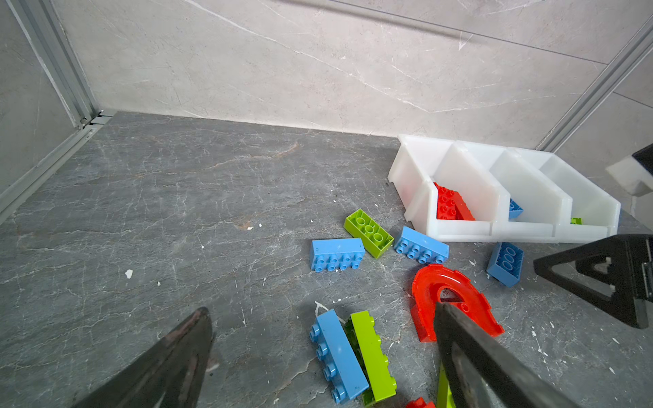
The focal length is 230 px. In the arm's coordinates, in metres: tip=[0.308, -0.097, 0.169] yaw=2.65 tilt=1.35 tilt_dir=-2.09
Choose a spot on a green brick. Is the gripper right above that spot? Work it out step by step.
Green brick: pixel (361, 225)
Spot straight below the gripper: below the picture
Offset right in the picture ≈ 0.074 m
Offset up in the picture ≈ 0.184 m
Picture right, in the arm's axes = (cos(yaw), sin(yaw)) = (cos(2.65), sin(2.65)) = (-0.882, 0.472)
Picture up, in the arm's axes = (-sin(yaw), cos(yaw)) = (-0.472, -0.882)
Move = offset right × picture right + offset up × picture up = 0.074 × (-0.882, 0.472) + 0.184 × (-0.472, -0.882) = (-0.152, -0.127) m
Target = tip + move = (0.308, -0.097) + (-0.152, -0.127) = (0.156, -0.224) m
Length of the move = √((-0.152)² + (-0.127)²) = 0.198 m
Lined up (within 0.02 m)? 0.198 ≥ 0.02, so no
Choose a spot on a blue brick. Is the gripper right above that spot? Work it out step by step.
Blue brick: pixel (334, 254)
Spot straight below the gripper: below the picture
Offset right in the picture ≈ 0.031 m
Offset up in the picture ≈ 0.125 m
Picture right, in the arm's axes = (cos(yaw), sin(yaw)) = (cos(2.65), sin(2.65)) = (-0.882, 0.472)
Picture up, in the arm's axes = (-sin(yaw), cos(yaw)) = (-0.472, -0.882)
Move = offset right × picture right + offset up × picture up = 0.031 × (-0.882, 0.472) + 0.125 × (-0.472, -0.882) = (-0.086, -0.096) m
Target = tip + move = (0.308, -0.097) + (-0.086, -0.096) = (0.222, -0.193) m
Length of the move = √((-0.086)² + (-0.096)²) = 0.129 m
Lined up (within 0.02 m)? 0.129 ≥ 0.02, so no
